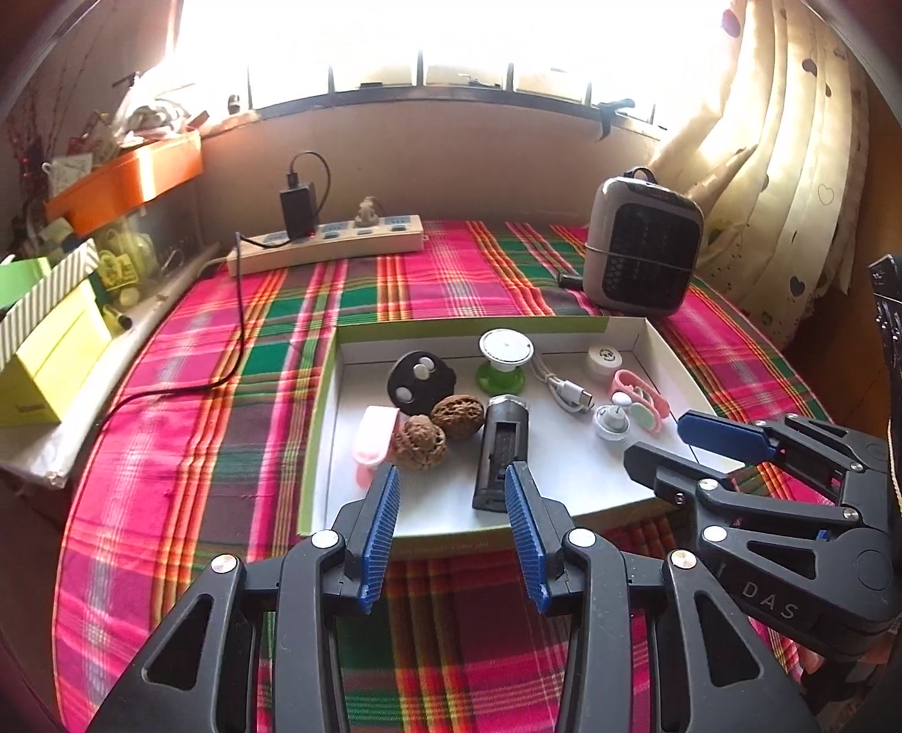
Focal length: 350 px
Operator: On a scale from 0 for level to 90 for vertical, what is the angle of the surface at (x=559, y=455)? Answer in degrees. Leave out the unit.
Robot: 1
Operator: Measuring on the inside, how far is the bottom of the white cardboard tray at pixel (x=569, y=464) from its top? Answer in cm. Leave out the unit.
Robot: 3
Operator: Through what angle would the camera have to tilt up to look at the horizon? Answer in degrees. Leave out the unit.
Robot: 42
